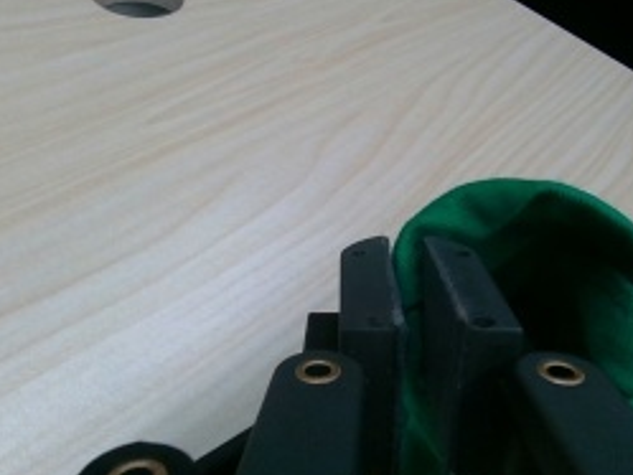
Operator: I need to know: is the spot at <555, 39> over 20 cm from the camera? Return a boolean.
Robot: true
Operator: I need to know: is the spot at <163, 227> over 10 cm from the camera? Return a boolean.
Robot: true
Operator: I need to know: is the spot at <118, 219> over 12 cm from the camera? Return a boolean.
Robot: true
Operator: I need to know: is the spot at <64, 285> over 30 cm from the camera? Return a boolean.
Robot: false
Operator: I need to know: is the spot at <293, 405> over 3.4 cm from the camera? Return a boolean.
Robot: true
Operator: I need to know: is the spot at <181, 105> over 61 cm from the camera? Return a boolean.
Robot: false
